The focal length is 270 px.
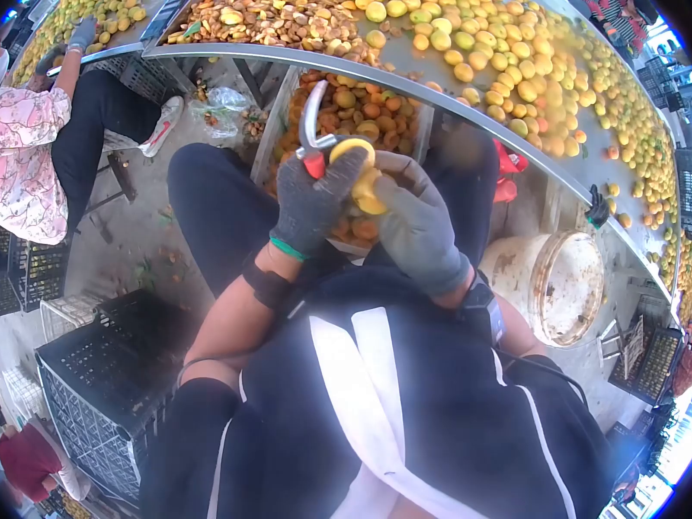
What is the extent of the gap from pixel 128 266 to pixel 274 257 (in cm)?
86.4

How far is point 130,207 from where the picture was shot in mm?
714

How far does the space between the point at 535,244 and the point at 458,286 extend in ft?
1.708

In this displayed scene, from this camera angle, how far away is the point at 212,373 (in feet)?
0.811

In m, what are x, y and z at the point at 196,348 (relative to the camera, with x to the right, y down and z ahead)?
(-0.177, 0.107, 0.267)

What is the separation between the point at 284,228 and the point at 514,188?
74.4 centimetres

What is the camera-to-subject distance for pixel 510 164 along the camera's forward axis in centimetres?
66.7

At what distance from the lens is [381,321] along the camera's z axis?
0.238m

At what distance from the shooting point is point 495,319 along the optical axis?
0.731 ft

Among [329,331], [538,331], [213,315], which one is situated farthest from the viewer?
[538,331]

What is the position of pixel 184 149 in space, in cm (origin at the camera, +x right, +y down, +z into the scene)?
(-24.8, -17.1, 33.1)

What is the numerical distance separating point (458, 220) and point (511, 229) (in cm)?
64.6

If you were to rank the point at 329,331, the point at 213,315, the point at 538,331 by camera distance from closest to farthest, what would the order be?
the point at 329,331, the point at 213,315, the point at 538,331

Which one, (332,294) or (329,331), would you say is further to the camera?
(332,294)

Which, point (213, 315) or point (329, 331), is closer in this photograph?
point (329, 331)

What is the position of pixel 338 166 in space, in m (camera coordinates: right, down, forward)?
(-0.006, -0.081, 0.220)

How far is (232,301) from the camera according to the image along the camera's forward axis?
275mm

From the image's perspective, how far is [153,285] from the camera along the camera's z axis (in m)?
0.768

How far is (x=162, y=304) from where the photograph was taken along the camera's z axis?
2.540 ft

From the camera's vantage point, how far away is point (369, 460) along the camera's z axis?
114 mm

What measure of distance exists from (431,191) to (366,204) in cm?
6.6

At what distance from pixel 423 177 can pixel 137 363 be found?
2.393 feet
